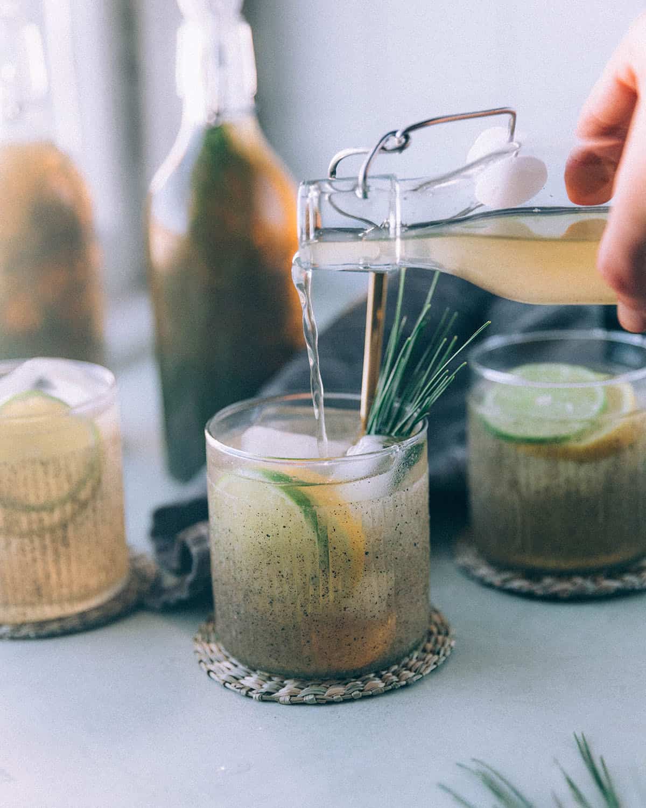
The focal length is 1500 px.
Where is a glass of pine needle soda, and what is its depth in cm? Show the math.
Pixel: (315, 539)
Edge pixels: (281, 398), (349, 675)
Size in pixels = √((349 − 281)² + (675 − 398)²) = 285 px
Actual size ≈ 10.0 cm
Depth = focal length × actual size / size in pixels = 1500 × 10.0 / 285 = 52.6 cm
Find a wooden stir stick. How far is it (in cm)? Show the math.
Pixel: (372, 342)
Edge pixels: (364, 434), (380, 272)
Size in pixels = √((380 − 364)² + (434 − 272)²) = 163 px
Actual size ≈ 6.0 cm
Depth = focal length × actual size / size in pixels = 1500 × 6.0 / 163 = 55.2 cm
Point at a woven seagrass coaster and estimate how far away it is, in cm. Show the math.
Pixel: (322, 688)
Edge pixels: (211, 676), (448, 654)
Size in pixels = √((448 − 211)² + (676 − 654)²) = 238 px
Actual size ≈ 8.6 cm
Depth = focal length × actual size / size in pixels = 1500 × 8.6 / 238 = 54.2 cm
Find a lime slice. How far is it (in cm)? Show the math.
Pixel: (300, 523)
Edge pixels: (227, 475), (362, 567)
Size in pixels = √((362 − 227)² + (567 − 475)²) = 163 px
Actual size ≈ 5.6 cm
Depth = focal length × actual size / size in pixels = 1500 × 5.6 / 163 = 51.5 cm
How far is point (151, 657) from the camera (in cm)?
56.6
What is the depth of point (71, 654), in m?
0.569
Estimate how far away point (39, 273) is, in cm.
69.7
